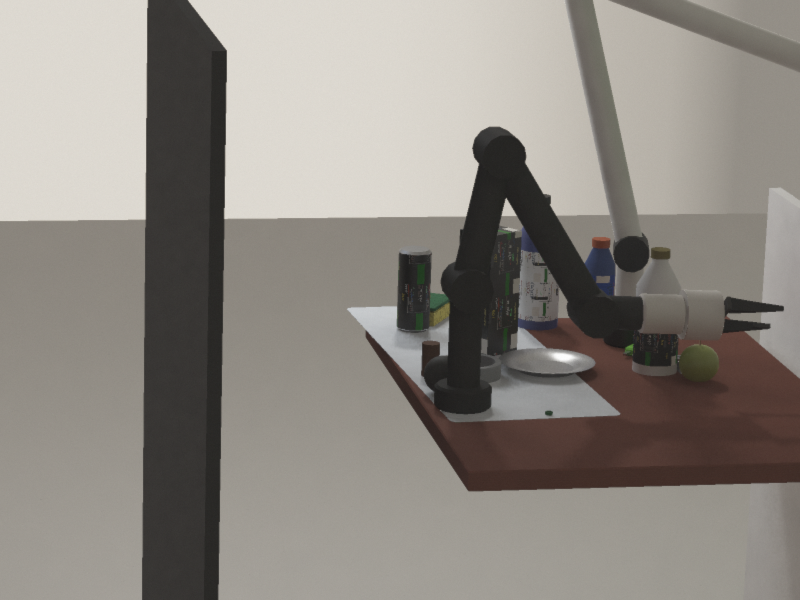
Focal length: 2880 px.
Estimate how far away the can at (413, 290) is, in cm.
468.8
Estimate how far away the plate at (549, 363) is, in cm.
449.0
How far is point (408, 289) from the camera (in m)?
4.620
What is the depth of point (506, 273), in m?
4.497
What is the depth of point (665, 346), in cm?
442.2
